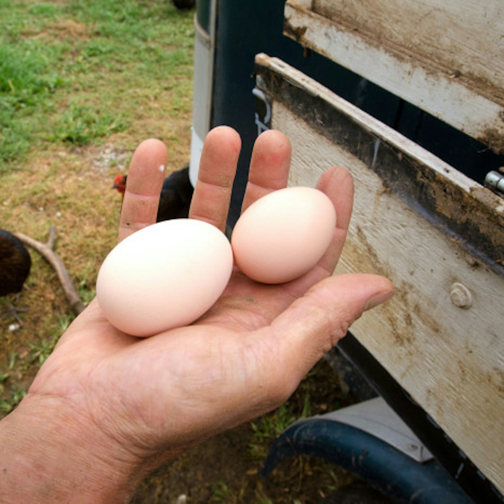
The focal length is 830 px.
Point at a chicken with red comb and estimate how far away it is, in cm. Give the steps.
Location: (168, 194)
Opposite edges: (114, 183), (190, 198)
Size in the image = √((190 - 114)² + (198 - 183)²) = 77 px
Real size ≈ 26.0 cm
Depth = focal length × real size / size in the image = 830 × 26.0 / 77 = 280.3 cm
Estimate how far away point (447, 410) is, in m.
1.495
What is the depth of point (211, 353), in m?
1.313
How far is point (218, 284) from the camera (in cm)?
149.3
